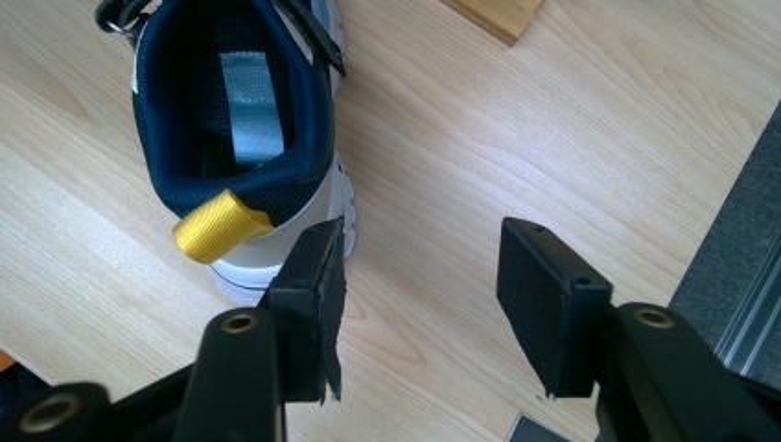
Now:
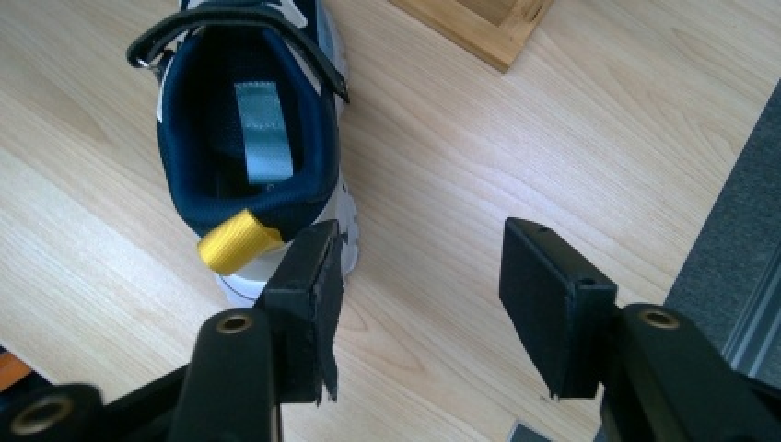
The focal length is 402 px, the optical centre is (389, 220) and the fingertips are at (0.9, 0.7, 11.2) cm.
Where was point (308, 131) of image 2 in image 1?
[300, 105]
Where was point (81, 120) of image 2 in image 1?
[59, 94]
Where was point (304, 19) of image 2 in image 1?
out of view
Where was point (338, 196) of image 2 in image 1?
[333, 177]
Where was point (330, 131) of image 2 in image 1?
[324, 105]
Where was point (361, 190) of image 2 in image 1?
[358, 170]
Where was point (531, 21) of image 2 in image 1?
out of view
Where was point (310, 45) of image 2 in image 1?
[301, 8]
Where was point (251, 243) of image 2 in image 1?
[235, 227]
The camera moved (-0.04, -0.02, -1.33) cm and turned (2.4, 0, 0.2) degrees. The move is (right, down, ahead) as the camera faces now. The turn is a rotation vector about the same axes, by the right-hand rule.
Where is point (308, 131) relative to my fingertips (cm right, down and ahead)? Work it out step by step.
In image 1: (300, 105)
Lens distortion: small
With the camera's turn undone = (300, 105) rotated by (-2.4, 0, -0.2) degrees = (301, 123)
Shift in y = 123 - 131 = -8 px, too small to triangulate
Depth ~ 17.1 cm
Right of the camera = (x - centre x) * depth / focal length = (308 - 389) * 17.1 / 402 = -3.4 cm
Down from the camera = (y - centre y) * depth / focal length = (131 - 220) * 17.1 / 402 = -3.8 cm
From the fingertips = (right, down, depth) - fingertips = (-3.4, -3.8, 17.1) - (0.9, 0.7, 11.2) = (-4.3, -4.5, 5.9) cm
Between the fingers? no
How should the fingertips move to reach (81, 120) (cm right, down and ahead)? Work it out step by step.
In image 1: (59, 94)
Lens distortion: small
With the camera's turn undone = (59, 94) rotated by (-2.4, 0, -0.2) degrees = (63, 113)
Shift in x = 63 - 81 = -18 px
Pixels from centre = 63 - 389 = -326 px
Depth = (focal length * move right - pixels from centre * move ahead) / shift = (402 * (-0.04) - (-326) * (-1.33)) / (-18) = (-16.08 - 433.58) / (-18) = -449.66 / (-18) = 25.0 cm
Right of the camera ~ -19.4 cm
Down from the camera ~ -6.3 cm
From the fingertips = (right, down, depth) - fingertips = (-19.4, -6.3, 25.0) - (0.9, 0.7, 11.2) = (-20.3, -7.0, 13.8) cm
Between the fingers? no
